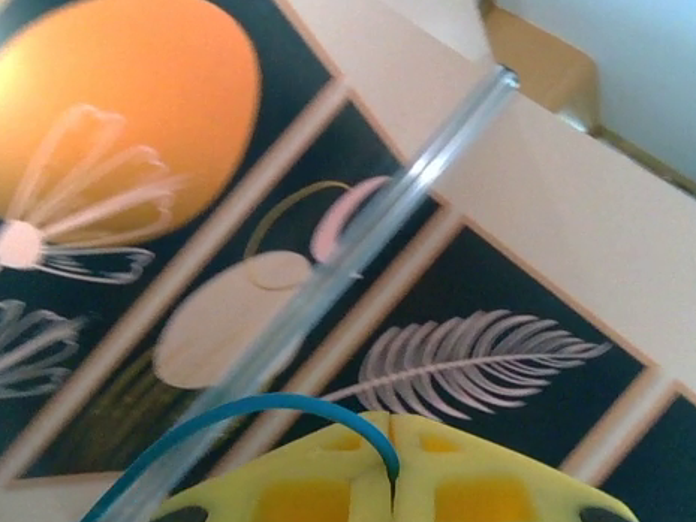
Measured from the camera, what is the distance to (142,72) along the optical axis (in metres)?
0.493

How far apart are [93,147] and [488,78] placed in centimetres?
58.1

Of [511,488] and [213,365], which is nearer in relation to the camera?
[511,488]

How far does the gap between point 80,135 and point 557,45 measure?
282.3 cm

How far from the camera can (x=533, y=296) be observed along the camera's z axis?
79.3cm

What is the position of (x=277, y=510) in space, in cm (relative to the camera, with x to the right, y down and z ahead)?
(-0.9, 3.1, 7.6)

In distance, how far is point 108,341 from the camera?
0.690 meters

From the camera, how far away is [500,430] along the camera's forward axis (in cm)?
77.1

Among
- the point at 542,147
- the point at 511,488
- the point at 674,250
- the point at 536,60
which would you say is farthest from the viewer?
the point at 536,60

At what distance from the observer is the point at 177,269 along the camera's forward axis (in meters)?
0.688

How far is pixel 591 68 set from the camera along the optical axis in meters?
2.789

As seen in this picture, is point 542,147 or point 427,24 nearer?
point 427,24

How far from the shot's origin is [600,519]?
0.205ft

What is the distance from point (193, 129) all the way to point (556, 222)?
501 millimetres

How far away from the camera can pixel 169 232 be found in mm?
640

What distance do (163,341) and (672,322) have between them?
63.5 centimetres

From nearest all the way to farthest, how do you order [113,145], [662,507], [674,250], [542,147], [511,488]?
1. [511,488]
2. [113,145]
3. [662,507]
4. [674,250]
5. [542,147]

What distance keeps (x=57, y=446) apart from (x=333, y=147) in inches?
19.68

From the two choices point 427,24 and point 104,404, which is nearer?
point 427,24

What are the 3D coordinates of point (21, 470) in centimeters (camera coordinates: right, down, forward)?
(-38.9, 24.9, 73.4)

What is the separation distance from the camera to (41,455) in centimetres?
74.1

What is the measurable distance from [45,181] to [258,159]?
224 mm

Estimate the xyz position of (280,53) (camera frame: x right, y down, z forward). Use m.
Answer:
(-0.066, -0.206, 0.577)
